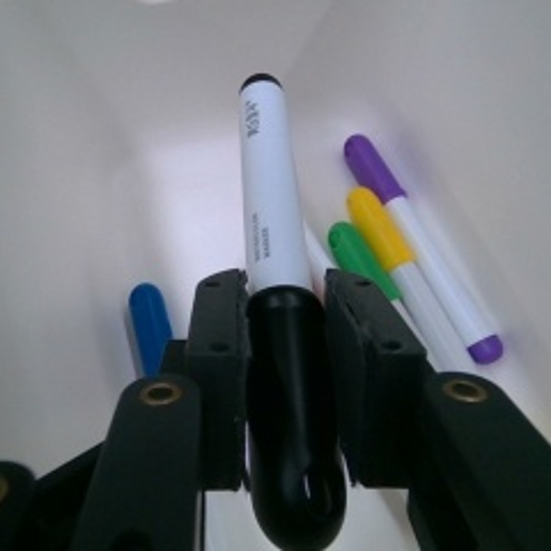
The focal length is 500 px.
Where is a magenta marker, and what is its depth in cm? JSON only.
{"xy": [373, 175], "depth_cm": 25.1}
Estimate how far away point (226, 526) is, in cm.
19.7
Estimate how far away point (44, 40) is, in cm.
19.0
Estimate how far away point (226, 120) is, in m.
0.265
